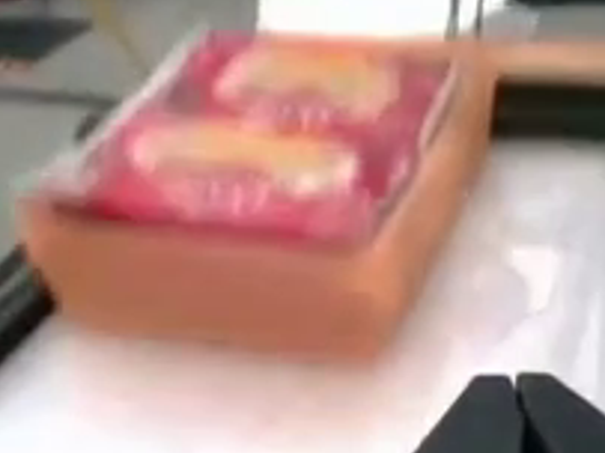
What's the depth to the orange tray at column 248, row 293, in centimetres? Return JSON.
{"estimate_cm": 43.4}
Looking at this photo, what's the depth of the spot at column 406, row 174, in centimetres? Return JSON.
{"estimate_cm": 46.1}
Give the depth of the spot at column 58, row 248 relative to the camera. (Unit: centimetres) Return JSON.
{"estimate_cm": 46.7}
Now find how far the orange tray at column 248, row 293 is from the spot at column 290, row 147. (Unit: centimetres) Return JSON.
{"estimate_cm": 9.0}
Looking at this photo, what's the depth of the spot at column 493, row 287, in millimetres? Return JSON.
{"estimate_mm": 478}
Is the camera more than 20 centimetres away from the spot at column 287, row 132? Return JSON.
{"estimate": true}
